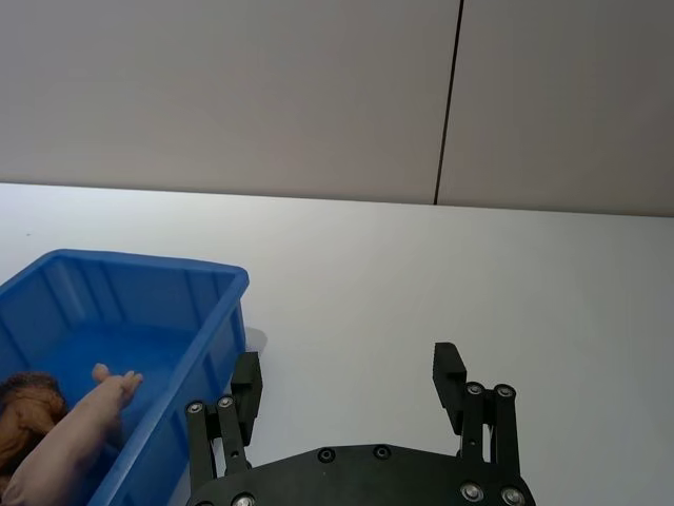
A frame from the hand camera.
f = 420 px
Prompt: Report the point-to-point distance between the spot at <45, 366> and the spot at <293, 404>.
(A) 44.1 centimetres
(B) 94.5 centimetres
(C) 9.6 centimetres
(D) 20.6 centimetres
Response: D

Prompt: Is the spot at <293, 404> less than 80 centimetres away from where the picture was taken?
(A) No
(B) Yes
Response: B

Prompt: Looking at this photo, is the spot at <45, 366> or the spot at <448, 222> farther from where the picture was taken?
(A) the spot at <45, 366>
(B) the spot at <448, 222>
Response: B

Prompt: quick q: the spot at <410, 336> under 84 centimetres from the cam?
(A) Yes
(B) No
Response: A

Prompt: Measure the spot at <216, 28> to the spot at <410, 336>, straight line.
(A) 61.4 centimetres
(B) 132.9 centimetres
(C) 41.7 centimetres
(D) 90.3 centimetres
Response: C

Prompt: From the camera, how far is the spot at <216, 28>?
(A) 99.9 centimetres
(B) 48.9 centimetres
(C) 24.0 centimetres
(D) 204.0 centimetres
Response: B

Prompt: distance from camera to the spot at <195, 277>?
(A) 8.5 centimetres
(B) 16.8 centimetres
(C) 33.2 centimetres
Response: C

